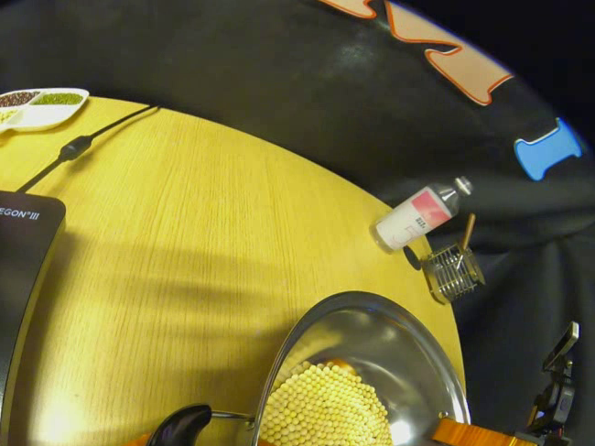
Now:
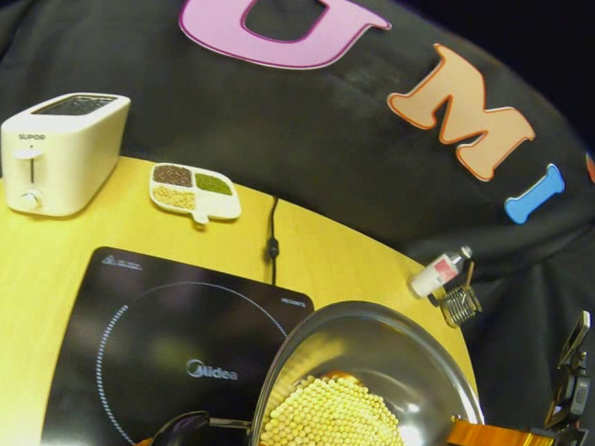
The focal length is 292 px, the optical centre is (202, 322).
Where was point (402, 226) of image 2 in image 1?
[363, 150]
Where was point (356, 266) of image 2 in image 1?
[269, 189]
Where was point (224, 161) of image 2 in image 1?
[77, 70]
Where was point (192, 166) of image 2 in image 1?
[50, 87]
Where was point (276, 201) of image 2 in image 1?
[151, 110]
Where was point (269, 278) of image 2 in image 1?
[58, 194]
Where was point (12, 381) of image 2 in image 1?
out of view
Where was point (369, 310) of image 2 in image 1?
moved
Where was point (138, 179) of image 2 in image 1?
out of view
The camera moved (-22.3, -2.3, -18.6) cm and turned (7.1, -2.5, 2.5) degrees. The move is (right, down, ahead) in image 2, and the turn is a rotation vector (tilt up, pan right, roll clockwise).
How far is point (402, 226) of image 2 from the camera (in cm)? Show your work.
Same point in image 1: (363, 150)
Lens distortion: too large to triangulate
Depth ≈ 54.3 cm
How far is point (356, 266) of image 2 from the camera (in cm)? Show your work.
Same point in image 1: (269, 189)
Lens distortion: too large to triangulate
Depth ≈ 52.8 cm
